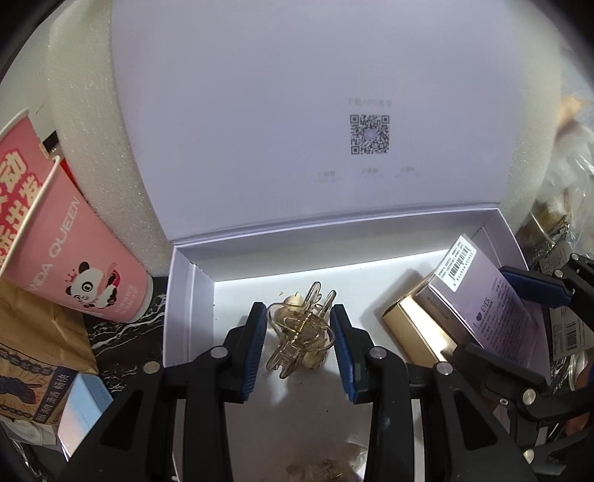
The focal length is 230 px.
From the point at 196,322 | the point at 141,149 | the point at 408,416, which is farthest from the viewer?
the point at 196,322

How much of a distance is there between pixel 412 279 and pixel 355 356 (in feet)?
0.34

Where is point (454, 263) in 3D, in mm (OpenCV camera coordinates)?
(84, 7, 100)

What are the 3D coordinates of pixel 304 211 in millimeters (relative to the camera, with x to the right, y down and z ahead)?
(5, -20, 113)

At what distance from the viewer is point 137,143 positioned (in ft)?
0.27

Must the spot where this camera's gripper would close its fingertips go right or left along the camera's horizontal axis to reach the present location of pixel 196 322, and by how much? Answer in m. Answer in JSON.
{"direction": "left", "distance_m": 0.061}

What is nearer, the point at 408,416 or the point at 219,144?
the point at 408,416

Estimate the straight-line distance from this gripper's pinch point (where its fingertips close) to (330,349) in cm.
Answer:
3.8

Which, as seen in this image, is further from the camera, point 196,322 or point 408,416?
point 196,322

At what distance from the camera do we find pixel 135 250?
0.473 ft

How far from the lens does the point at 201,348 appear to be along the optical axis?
12.5 centimetres

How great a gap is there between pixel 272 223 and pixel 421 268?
4.72 inches

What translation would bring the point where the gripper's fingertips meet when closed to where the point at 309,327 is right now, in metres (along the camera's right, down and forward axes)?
(0.007, 0.002, -0.026)

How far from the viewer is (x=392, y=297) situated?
0.15 metres

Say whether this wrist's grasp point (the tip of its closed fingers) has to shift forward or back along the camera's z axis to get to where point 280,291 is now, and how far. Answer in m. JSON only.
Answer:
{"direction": "forward", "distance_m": 0.029}

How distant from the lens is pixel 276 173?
0.324ft

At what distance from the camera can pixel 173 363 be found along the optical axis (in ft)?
0.31

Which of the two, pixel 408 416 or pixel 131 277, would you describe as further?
pixel 131 277

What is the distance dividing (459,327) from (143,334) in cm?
22.4

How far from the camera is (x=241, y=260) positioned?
0.14 meters

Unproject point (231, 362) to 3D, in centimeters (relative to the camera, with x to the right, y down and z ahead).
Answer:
(-2.4, 4.1, 7.5)

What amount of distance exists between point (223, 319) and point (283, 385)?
63mm

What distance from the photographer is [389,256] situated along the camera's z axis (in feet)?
0.52

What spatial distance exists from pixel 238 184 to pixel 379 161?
0.07 m

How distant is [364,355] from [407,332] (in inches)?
2.05

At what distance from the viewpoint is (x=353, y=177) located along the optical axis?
4.01 inches

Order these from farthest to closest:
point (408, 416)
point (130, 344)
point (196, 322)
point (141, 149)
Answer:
point (130, 344), point (196, 322), point (141, 149), point (408, 416)
